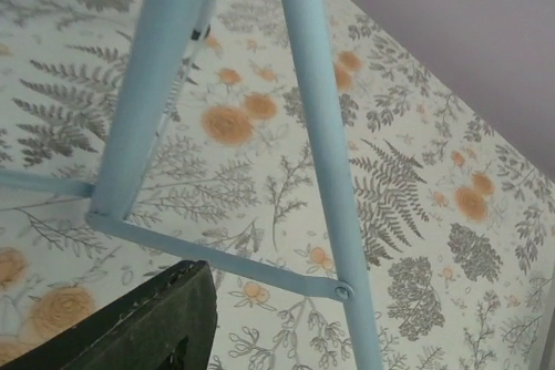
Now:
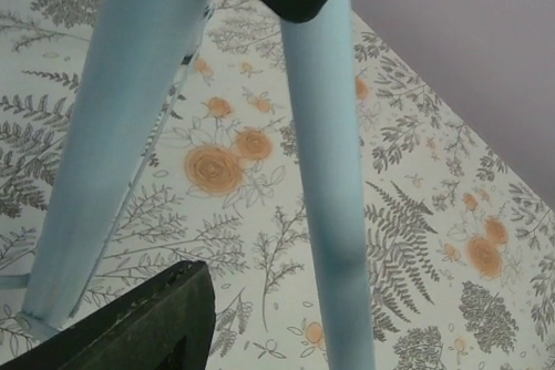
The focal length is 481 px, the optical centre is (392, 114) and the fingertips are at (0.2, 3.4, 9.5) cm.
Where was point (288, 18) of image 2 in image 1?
out of view
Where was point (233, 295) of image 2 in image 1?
[247, 223]
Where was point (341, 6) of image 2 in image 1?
out of view
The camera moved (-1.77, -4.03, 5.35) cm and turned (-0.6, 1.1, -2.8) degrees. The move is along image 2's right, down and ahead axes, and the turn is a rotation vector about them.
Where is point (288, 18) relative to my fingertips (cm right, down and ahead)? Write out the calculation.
Same point in image 1: out of view, so can't triangulate
Depth ≈ 8.7 cm
Right of the camera = (x - centre x) * depth / focal length = (288 - 392) * 8.7 / 481 = -1.9 cm
Down from the camera = (y - centre y) * depth / focal length = (18 - 114) * 8.7 / 481 = -1.7 cm
From the fingertips = (right, down, depth) - fingertips = (-1.9, -1.7, 8.7) - (0.2, 3.4, 9.5) = (-2.1, -5.1, -0.8) cm
If I closed now, would that point be between the fingertips? no
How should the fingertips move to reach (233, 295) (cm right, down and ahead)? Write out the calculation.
Same point in image 1: (247, 223)
Lens distortion: small
Without the rotation = (247, 223) rotated by (0.6, -1.1, 2.8) degrees = (232, 211)
Disparity in y = 211 - 295 = -84 px
Pixels from centre = 211 - 114 = 97 px
Depth = (focal length * move down - pixels from centre * move ahead) / disparity = (481 * (-4.03) - 97 * 5.35) / (-84) = (-1938.43 - 518.95) / (-84) = -2457.38 / (-84) = 29.3 cm
Right of the camera = (x - centre x) * depth / focal length = (233 - 392) * 29.3 / 481 = -9.7 cm
Down from the camera = (y - centre y) * depth / focal length = (295 - 114) * 29.3 / 481 = 11.0 cm
From the fingertips = (right, down, depth) - fingertips = (-9.7, 11.0, 29.3) - (0.2, 3.4, 9.5) = (-9.9, 7.6, 19.8) cm
If I closed now, would that point be between the fingertips? no
